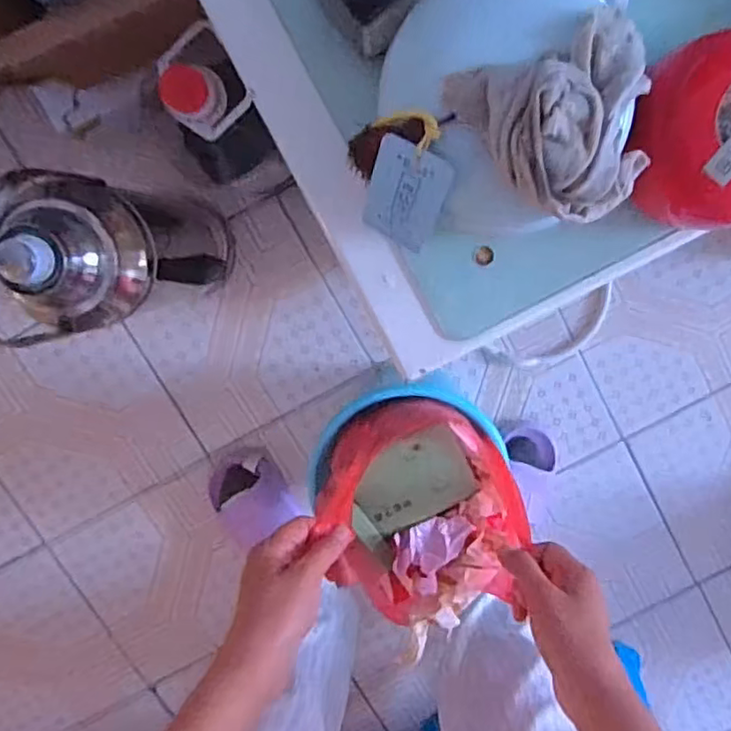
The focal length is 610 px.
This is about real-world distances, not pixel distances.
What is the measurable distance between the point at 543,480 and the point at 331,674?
415mm

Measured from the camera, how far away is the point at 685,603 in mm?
1000

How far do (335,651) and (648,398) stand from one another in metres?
0.590

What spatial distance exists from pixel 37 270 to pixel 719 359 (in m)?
0.902

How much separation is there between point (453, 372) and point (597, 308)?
244mm

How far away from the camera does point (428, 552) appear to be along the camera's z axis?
2.008 ft

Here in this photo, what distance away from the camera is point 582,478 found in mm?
970

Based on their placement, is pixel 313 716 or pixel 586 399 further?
pixel 586 399

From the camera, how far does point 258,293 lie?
3.089 feet

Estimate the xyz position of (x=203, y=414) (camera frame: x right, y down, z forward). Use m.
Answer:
(-0.239, 0.074, 0.990)

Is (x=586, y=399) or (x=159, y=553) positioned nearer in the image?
(x=586, y=399)

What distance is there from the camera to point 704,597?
3.252ft

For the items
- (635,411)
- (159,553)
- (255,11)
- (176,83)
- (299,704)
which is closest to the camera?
(255,11)

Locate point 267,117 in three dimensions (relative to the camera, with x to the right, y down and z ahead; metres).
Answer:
(-0.074, -0.196, 0.491)

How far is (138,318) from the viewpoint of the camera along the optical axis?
0.956 m

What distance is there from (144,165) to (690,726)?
1.274 metres

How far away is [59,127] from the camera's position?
778mm

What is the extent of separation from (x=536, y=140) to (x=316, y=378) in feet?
2.227

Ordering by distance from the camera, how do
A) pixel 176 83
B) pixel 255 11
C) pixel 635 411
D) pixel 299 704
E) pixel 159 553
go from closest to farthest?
1. pixel 255 11
2. pixel 176 83
3. pixel 299 704
4. pixel 635 411
5. pixel 159 553

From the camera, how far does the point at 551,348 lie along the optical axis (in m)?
0.919

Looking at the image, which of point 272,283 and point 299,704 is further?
point 272,283

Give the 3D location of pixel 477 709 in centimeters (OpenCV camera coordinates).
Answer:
(12.9, 38.1, 68.9)

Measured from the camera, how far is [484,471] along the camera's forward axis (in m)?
0.628
